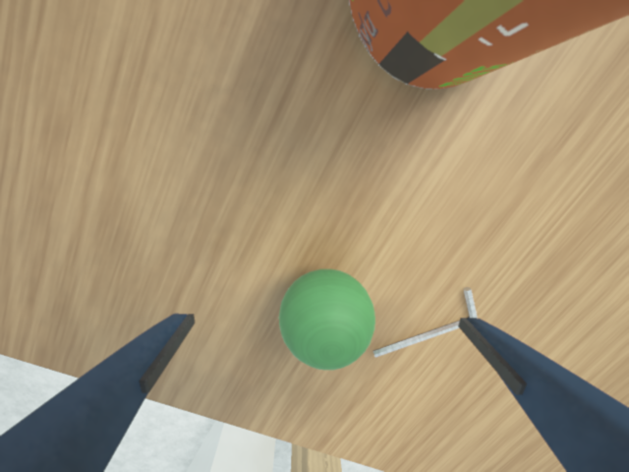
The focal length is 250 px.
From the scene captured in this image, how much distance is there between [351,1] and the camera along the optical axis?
0.089m

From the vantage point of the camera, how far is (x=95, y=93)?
0.329ft

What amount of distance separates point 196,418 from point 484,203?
168.8cm

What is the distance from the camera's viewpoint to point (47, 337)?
5.37 inches

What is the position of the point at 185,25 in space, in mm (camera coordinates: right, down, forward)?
(-49, -80, 95)

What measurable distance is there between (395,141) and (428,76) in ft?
0.092

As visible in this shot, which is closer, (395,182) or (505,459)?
(395,182)

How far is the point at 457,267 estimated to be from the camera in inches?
5.28

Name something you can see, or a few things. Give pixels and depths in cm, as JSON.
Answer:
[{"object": "ball", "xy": [326, 319], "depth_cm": 9.3}, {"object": "hex key", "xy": [429, 332], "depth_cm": 14.5}]

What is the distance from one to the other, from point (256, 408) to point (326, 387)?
1.90 inches

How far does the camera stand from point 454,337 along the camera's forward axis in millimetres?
150

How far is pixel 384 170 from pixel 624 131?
0.368 feet

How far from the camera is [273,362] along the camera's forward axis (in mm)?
149

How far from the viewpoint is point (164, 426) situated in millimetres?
1314

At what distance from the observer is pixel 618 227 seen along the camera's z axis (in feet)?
0.429

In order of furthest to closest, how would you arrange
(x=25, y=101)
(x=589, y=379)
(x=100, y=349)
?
(x=589, y=379) > (x=100, y=349) > (x=25, y=101)

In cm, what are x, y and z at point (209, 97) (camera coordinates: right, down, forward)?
(-4.3, -5.7, 10.3)

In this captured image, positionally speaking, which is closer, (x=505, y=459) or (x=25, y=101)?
(x=25, y=101)
